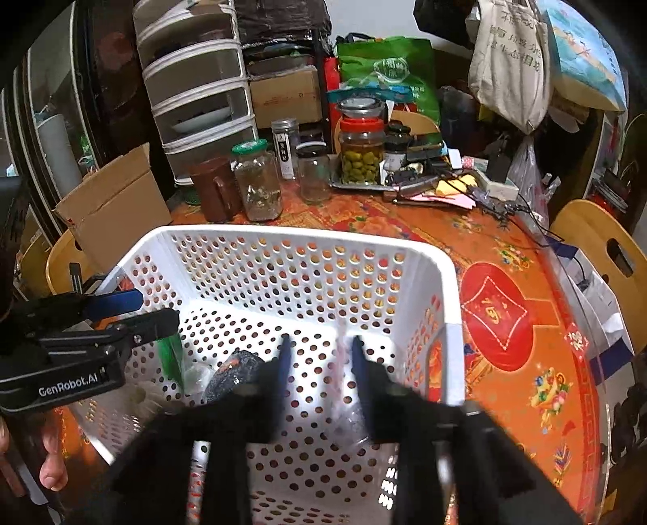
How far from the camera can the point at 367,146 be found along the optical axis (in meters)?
0.438

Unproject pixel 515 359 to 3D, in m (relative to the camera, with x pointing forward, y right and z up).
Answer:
(0.214, 0.228, -0.096)

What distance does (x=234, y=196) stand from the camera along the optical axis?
442 millimetres

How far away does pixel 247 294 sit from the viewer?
272 mm

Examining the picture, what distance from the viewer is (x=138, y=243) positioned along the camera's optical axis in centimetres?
22.6

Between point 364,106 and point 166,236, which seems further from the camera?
point 364,106

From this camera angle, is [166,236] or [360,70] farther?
[360,70]

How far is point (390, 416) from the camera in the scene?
7.2 centimetres

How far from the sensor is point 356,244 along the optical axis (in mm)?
191

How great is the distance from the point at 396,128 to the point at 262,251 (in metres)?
0.518

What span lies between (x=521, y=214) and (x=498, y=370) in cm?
40.9

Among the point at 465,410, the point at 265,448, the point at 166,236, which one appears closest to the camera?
the point at 465,410

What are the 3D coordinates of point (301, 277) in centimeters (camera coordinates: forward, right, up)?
(23.3, -1.9, 0.0)

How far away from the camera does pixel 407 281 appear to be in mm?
194

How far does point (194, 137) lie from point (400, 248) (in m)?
0.502

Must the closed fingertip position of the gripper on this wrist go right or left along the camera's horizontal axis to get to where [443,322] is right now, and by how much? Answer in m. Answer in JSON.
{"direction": "right", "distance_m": 0.068}

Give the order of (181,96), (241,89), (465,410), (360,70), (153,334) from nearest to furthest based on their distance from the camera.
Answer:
1. (465,410)
2. (153,334)
3. (181,96)
4. (241,89)
5. (360,70)

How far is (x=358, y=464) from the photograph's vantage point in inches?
6.51

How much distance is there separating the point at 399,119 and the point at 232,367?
3.145ft

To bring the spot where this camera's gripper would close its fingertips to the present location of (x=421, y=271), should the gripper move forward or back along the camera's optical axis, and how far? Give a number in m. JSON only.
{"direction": "forward", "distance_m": 0.049}

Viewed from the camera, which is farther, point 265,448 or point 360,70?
point 360,70

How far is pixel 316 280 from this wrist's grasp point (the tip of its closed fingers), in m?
0.107

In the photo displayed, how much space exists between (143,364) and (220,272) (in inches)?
5.96

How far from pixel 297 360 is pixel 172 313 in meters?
0.135

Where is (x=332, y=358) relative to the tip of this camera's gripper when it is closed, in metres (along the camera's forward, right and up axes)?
(0.111, 0.010, -0.044)

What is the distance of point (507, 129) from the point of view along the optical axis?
546 mm

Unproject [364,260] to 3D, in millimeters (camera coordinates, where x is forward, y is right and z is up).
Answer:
(198, 35, 14)
